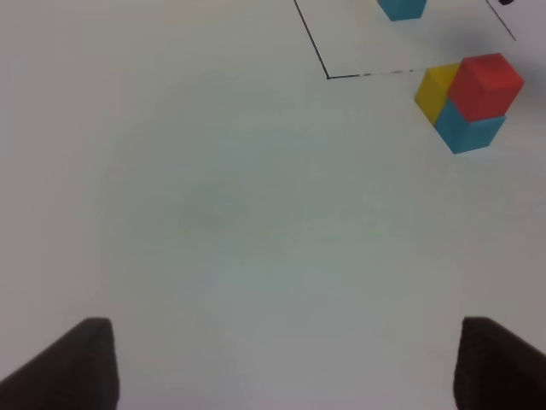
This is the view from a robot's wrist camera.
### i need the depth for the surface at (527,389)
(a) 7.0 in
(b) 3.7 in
b

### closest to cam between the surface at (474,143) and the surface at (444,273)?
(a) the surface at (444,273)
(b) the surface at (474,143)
a

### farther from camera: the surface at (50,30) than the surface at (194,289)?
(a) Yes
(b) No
a

